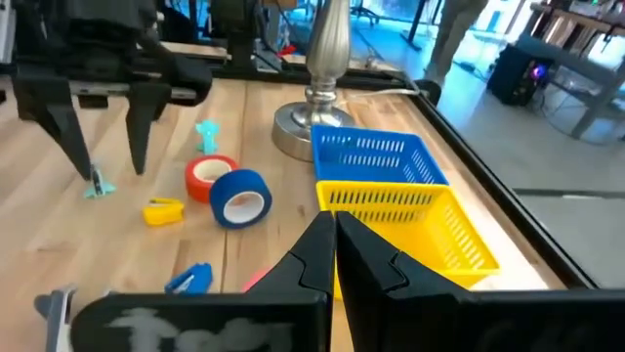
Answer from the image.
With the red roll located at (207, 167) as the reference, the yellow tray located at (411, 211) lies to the right in the picture.
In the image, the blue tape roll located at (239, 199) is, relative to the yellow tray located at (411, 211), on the left.
